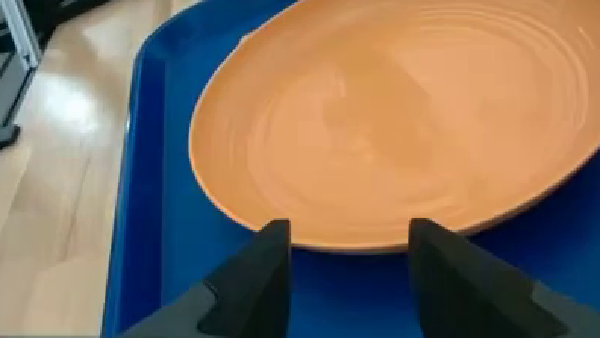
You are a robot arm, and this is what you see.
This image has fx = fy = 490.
From the camera's viewpoint, is the surface at (84, 93) closer in than the surface at (484, 68)? Answer: No
Find the real distance, not the image one, between the surface at (187, 59) and the surface at (84, 93). A rough figure will do. Tell me briefly. Answer: Estimated: 0.11 metres.
how far is the surface at (579, 128) from the surface at (167, 94) in real life
A rough figure will do. Tell me briefly. Answer: I get 0.31 metres.
